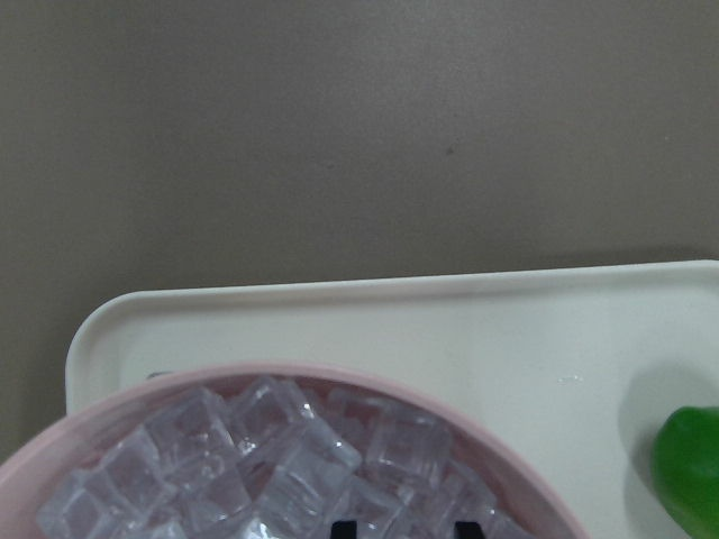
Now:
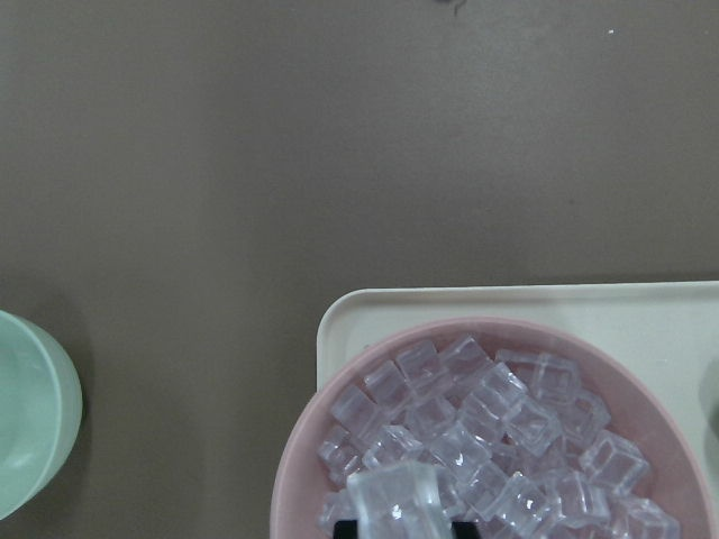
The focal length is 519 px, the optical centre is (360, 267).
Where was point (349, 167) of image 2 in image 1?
[121, 100]
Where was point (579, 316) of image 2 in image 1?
[459, 318]
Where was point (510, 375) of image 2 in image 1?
[335, 442]
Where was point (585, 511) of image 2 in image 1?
out of view
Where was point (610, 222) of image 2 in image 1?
[503, 183]
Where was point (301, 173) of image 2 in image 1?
[45, 109]
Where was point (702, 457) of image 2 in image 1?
[621, 507]
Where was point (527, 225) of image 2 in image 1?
[387, 187]
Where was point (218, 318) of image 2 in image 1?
out of view
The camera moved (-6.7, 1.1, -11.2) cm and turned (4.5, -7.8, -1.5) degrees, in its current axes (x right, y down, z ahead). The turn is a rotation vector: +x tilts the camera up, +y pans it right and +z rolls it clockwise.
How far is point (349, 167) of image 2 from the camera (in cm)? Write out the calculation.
In image 1: (121, 100)
Lens distortion: small
Corrected for the turn = (121, 100) rotated by (-4.5, 7.8, 1.5) degrees = (210, 146)
Disparity in x = 210 - 349 = -139 px
Pixels from centre = 210 - 360 = -150 px
Depth = (focal length * move right - pixels from centre * move ahead) / disparity = (519 * (-6.7) - (-150) * (-11.2)) / (-139) = (-3477.3 - 1680) / (-139) = -5157.3 / (-139) = 37.1 cm
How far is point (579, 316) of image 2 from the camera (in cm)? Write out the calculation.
In image 1: (459, 318)
Lens distortion: small
Corrected for the turn = (459, 318) rotated by (-4.5, 7.8, 1.5) degrees = (534, 366)
Disparity in y = 366 - 316 = 50 px
Pixels from centre = 366 - 267 = 99 px
Depth = (focal length * move down - pixels from centre * move ahead) / disparity = (519 * 1.1 - 99 * (-11.2)) / 50 = (570.9 - (-1108.8)) / 50 = 1679.7 / 50 = 33.6 cm
